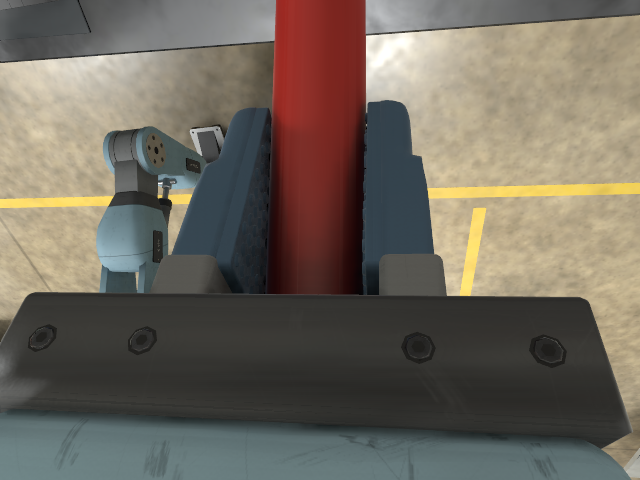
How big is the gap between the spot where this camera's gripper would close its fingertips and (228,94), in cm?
152.4

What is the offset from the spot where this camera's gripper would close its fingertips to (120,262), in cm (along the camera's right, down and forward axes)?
(-50.4, 8.2, 94.5)

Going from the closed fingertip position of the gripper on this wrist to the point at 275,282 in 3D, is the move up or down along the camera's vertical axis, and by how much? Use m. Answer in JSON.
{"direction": "down", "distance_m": 0.035}

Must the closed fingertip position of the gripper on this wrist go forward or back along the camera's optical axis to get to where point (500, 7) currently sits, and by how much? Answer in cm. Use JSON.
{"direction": "forward", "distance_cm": 36.6}

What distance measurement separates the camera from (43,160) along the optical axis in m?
1.796

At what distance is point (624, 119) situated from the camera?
1.446 m

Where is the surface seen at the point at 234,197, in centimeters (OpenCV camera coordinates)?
(-1.9, -1.0, 9.6)

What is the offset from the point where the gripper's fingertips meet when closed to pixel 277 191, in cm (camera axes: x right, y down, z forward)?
(-1.2, 1.3, -2.3)

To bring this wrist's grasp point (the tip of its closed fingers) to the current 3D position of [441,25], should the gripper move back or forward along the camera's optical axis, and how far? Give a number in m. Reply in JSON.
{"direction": "forward", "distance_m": 0.384}

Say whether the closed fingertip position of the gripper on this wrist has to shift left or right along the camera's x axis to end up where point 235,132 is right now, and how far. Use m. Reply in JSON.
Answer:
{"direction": "left", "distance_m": 0.023}

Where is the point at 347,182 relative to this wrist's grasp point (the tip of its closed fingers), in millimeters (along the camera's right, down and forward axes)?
(5, 11, -26)

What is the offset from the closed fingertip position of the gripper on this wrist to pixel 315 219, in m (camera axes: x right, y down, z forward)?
(-0.003, 0.020, -0.029)

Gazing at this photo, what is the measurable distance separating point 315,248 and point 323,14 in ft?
0.197

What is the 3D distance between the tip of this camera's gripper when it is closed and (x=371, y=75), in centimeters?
142.3

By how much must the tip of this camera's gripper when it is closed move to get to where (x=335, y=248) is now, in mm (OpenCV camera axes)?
(2, 27, -30)

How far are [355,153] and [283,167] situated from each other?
0.72 inches

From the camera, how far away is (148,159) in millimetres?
1128

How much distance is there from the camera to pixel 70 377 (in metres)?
0.066

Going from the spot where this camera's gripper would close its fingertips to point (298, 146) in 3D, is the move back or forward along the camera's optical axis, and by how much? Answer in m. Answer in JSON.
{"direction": "back", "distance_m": 0.025}

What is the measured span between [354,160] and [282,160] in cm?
1.8
